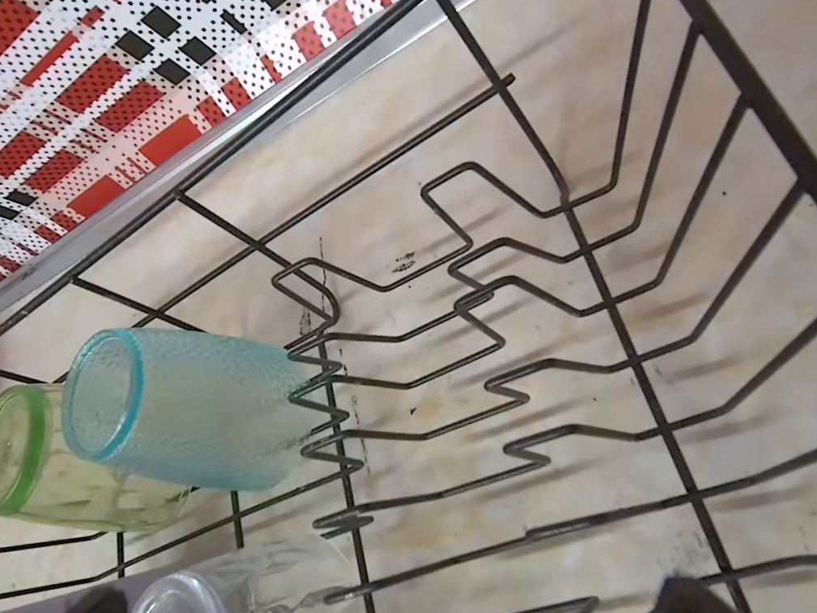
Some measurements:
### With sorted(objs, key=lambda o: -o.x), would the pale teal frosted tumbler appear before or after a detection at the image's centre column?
after

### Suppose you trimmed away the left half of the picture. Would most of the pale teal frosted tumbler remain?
no

